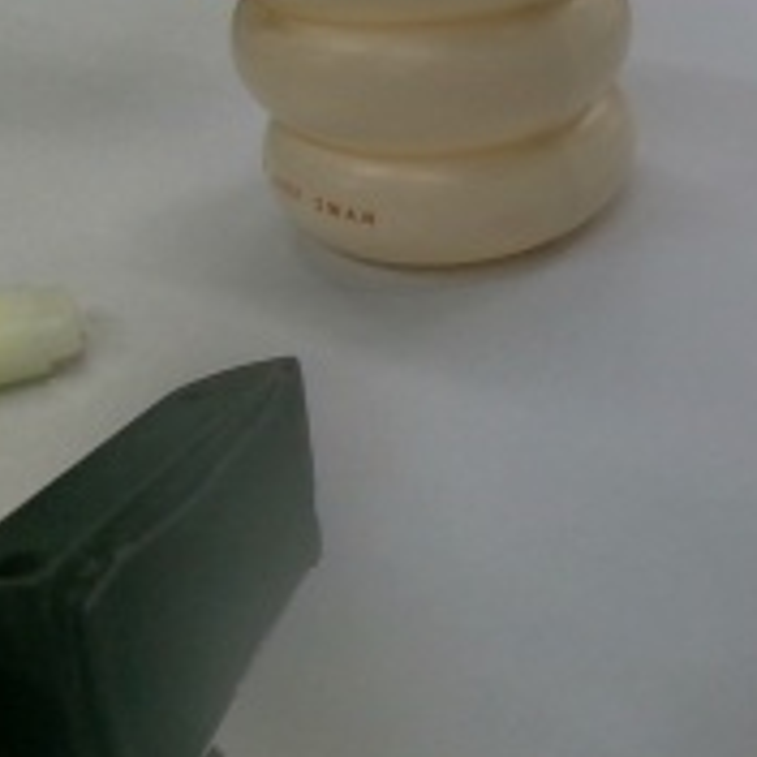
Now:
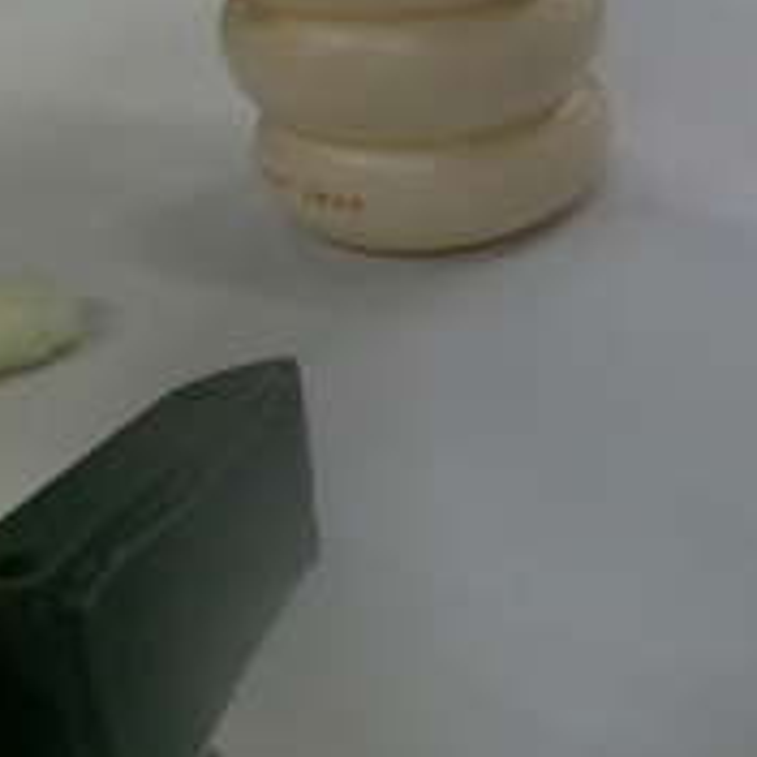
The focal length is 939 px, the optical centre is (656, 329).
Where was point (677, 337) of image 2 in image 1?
[701, 363]
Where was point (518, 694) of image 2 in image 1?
[537, 752]
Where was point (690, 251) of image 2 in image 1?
[714, 271]
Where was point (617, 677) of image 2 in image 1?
[642, 735]
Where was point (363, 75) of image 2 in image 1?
[380, 84]
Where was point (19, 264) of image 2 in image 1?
[20, 271]
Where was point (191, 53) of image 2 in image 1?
[200, 51]
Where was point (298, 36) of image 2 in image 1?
[313, 43]
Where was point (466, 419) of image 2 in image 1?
[482, 447]
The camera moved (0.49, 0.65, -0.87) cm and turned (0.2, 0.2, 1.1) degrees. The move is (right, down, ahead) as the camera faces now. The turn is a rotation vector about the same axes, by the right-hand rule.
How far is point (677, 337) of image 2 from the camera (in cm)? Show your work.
Match in image 1: (701, 363)
Lens distortion: small
Corrected for the turn = (701, 363) rotated by (-0.2, -0.2, -1.1) degrees = (698, 365)
Shift in y = 365 - 337 = 28 px
Pixels from centre = 365 - 329 = 36 px
Depth = (focal length × move down - pixels from centre × move ahead) / shift = (939 × 0.65 - 36 × (-0.87)) / 28 = (610.35 - (-31.32)) / 28 = 641.67 / 28 = 22.9 cm
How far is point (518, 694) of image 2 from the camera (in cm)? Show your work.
Match in image 1: (537, 752)
Lens distortion: small
Corrected for the turn = (537, 752) rotated by (-0.2, -0.2, -1.1) degrees = (542, 758)
Shift in y = 758 - 694 = 64 px
Pixels from centre = 758 - 329 = 429 px
Depth = (focal length × move down - pixels from centre × move ahead) / shift = (939 × 0.65 - 429 × (-0.87)) / 64 = (610.35 - (-373.23)) / 64 = 983.58 / 64 = 15.4 cm
